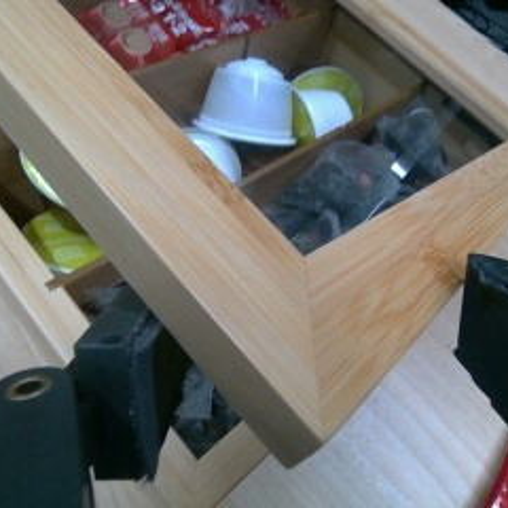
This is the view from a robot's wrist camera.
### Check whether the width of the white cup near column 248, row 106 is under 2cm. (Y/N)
N

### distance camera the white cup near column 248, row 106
21.1cm

